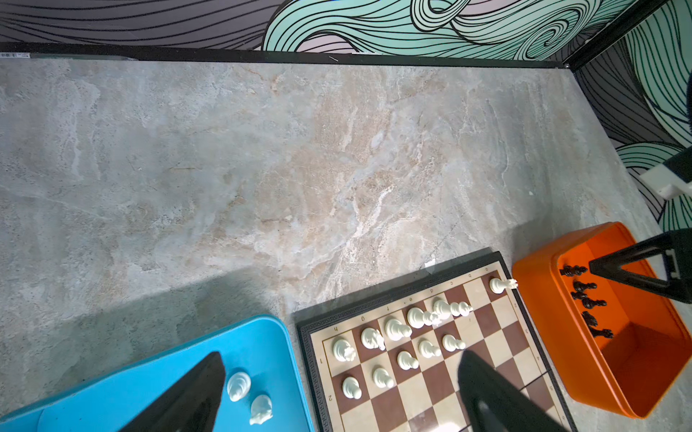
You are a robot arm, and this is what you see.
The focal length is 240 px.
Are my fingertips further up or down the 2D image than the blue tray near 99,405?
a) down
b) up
b) up

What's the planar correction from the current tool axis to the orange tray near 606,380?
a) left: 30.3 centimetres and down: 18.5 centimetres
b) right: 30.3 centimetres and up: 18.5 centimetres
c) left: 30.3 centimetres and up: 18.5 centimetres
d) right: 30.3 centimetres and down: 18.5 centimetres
d) right: 30.3 centimetres and down: 18.5 centimetres

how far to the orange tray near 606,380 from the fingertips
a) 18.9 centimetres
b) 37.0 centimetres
b) 37.0 centimetres

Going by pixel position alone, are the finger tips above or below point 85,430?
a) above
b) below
a) above

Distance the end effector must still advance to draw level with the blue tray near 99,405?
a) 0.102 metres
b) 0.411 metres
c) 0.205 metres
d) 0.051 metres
d) 0.051 metres

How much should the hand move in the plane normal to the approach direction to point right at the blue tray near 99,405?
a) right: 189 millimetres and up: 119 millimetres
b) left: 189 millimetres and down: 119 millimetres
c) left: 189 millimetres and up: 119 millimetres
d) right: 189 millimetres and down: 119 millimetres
b) left: 189 millimetres and down: 119 millimetres

